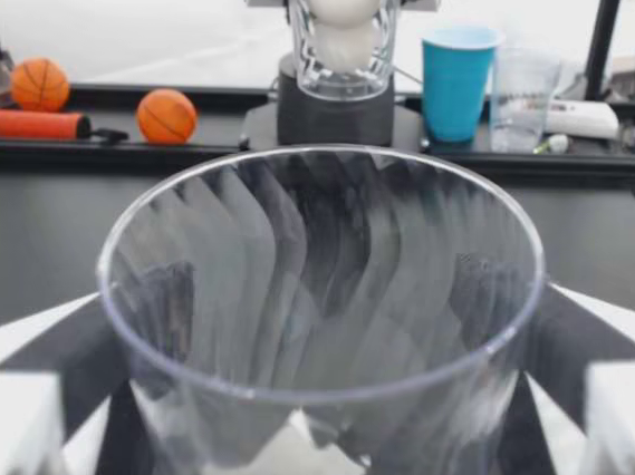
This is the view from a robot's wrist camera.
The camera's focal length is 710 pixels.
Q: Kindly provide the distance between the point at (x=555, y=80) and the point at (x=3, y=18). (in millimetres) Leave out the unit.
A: 657
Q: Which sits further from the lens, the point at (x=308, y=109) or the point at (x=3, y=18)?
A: point at (x=3, y=18)
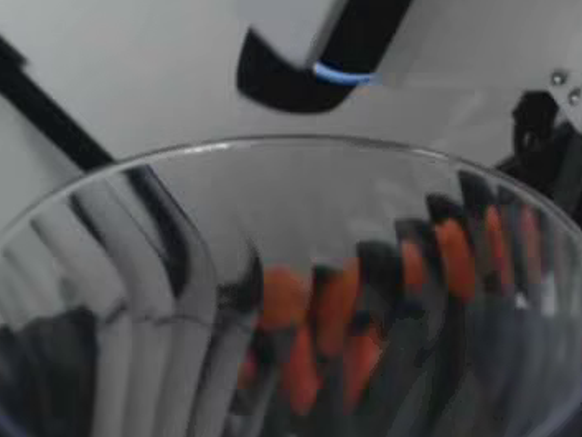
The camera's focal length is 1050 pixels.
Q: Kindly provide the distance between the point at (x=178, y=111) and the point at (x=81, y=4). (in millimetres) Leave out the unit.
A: 116
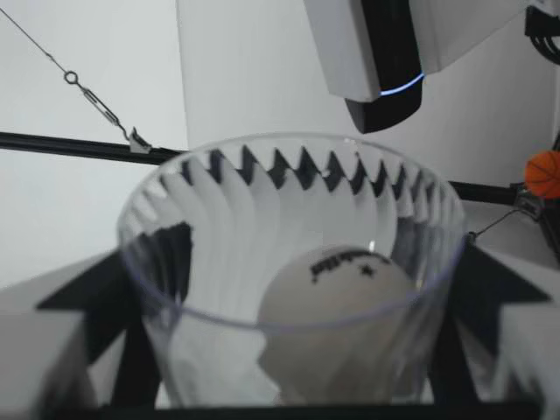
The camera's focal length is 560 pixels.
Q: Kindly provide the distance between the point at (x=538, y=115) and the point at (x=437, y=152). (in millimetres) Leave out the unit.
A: 159
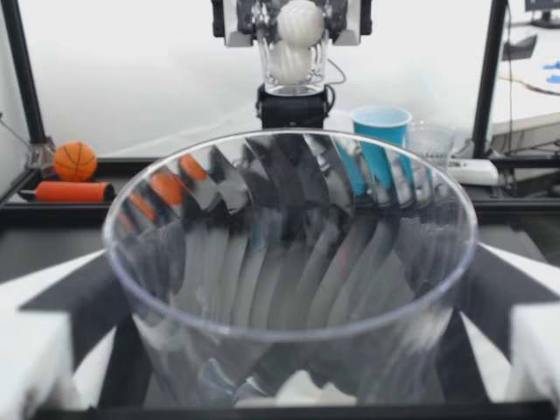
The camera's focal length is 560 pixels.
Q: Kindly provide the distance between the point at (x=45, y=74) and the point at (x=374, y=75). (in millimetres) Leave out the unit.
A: 552
